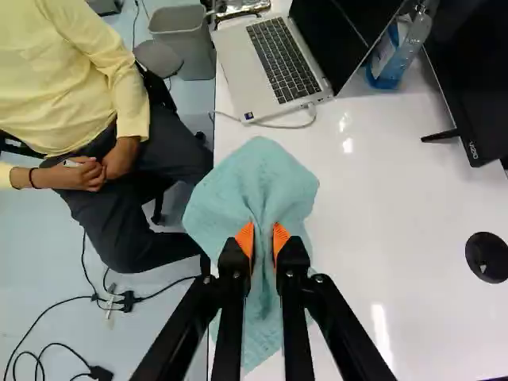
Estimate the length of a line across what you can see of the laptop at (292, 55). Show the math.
True size ≈ 33.6 cm
Opposite edges: (226, 77), (388, 24)
Size in pixels = sqrt((388 - 226)^2 + (77 - 24)^2) = 170 px
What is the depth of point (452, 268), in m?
0.322
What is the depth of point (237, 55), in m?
0.477
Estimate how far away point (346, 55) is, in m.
0.385
